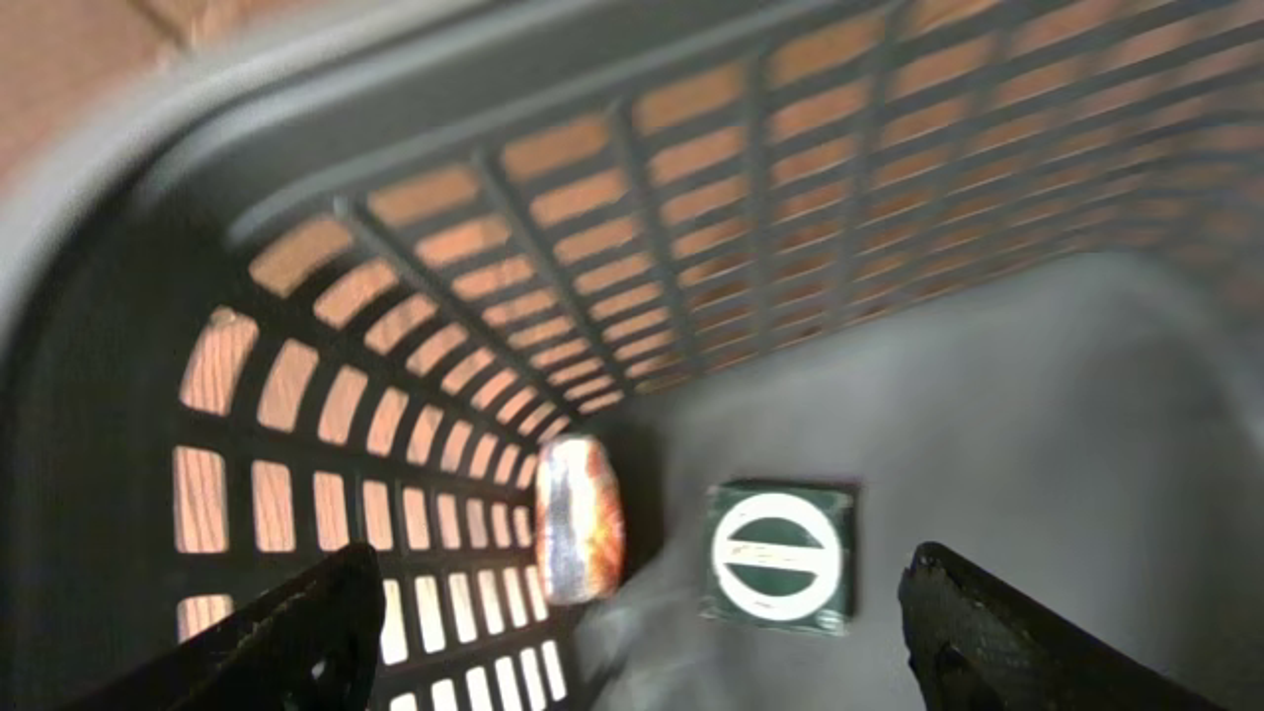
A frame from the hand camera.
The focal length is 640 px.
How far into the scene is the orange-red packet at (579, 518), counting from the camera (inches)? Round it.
Around 12 inches.
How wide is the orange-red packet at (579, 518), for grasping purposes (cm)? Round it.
Somewhere near 4 centimeters.
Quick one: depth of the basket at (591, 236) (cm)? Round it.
I'd estimate 20 centimeters.
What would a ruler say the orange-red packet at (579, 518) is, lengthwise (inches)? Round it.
Roughly 3 inches.
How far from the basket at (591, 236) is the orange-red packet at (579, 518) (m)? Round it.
Best guess: 0.14 meters.
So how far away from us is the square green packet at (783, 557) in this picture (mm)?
Approximately 296 millimeters.
